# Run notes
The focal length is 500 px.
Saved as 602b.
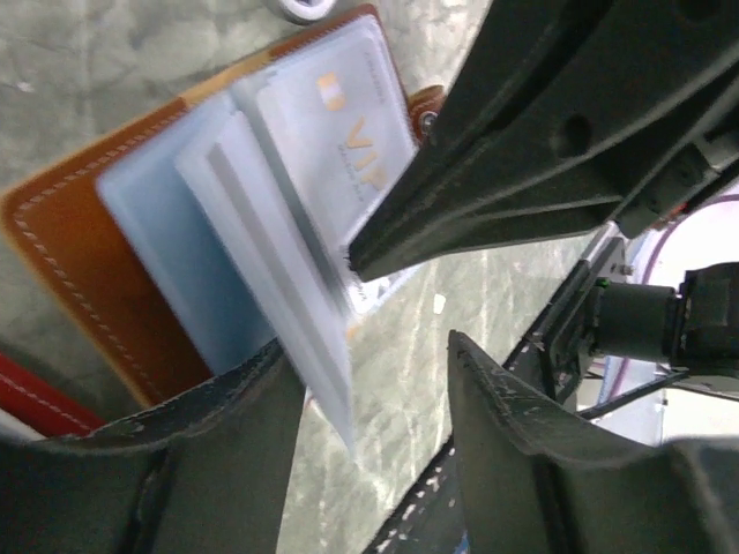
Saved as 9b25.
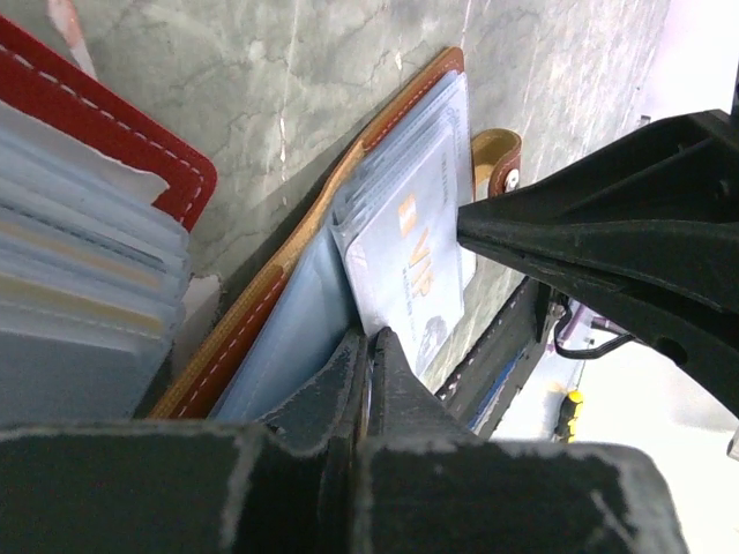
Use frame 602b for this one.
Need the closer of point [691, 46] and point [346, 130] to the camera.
point [691, 46]

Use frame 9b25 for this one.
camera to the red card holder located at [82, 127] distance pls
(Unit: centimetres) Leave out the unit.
7

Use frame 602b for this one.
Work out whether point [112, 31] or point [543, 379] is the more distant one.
point [543, 379]

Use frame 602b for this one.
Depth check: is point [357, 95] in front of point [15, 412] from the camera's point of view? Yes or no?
no

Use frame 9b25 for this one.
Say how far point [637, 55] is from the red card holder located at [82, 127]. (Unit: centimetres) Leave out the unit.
49

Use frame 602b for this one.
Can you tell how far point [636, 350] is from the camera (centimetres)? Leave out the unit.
38

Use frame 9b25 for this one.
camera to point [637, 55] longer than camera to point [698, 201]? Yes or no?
yes

